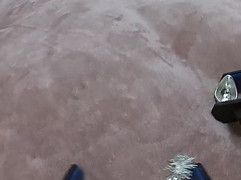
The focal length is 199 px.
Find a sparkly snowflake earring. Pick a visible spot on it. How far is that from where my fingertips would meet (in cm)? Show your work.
Where the fingertips would meet: at (133, 169), depth ≈ 13.1 cm
Sparkly snowflake earring: at (180, 169), depth ≈ 11.5 cm
Forward = object depth - fingertip depth = 11.5 - 13.1 = -1.6 cm
Right of the fingertips ≈ 2.8 cm
Down from the fingertips ≈ -0.3 cm
Straight-line distance = √(forward² + right² + down²) = √((-1.6)² + 2.8² + (-0.3)²) = 3.2 cm
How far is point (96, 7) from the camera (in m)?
0.22
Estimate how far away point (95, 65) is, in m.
0.16
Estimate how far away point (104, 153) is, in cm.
12.3
